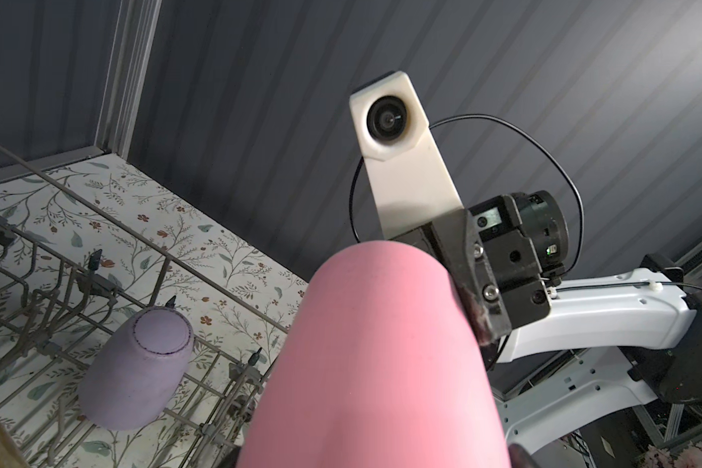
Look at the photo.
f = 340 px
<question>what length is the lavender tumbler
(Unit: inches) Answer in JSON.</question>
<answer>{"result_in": 4.7}</answer>
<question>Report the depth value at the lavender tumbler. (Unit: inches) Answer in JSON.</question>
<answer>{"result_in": 11.2}</answer>
